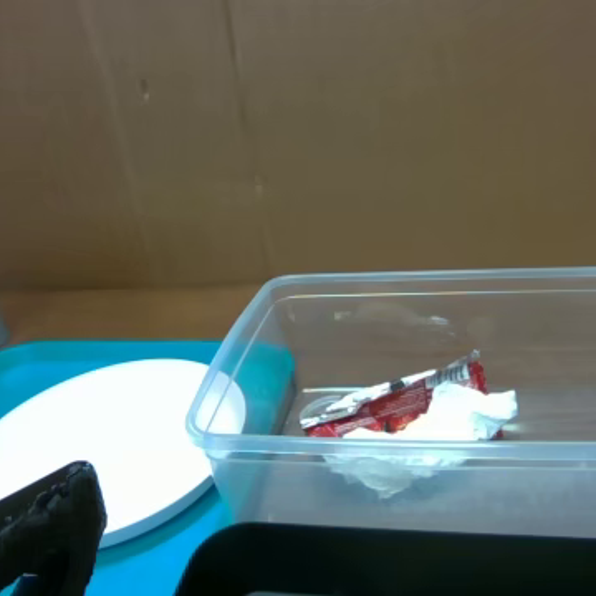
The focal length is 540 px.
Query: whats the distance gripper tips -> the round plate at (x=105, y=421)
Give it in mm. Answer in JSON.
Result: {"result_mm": 375}
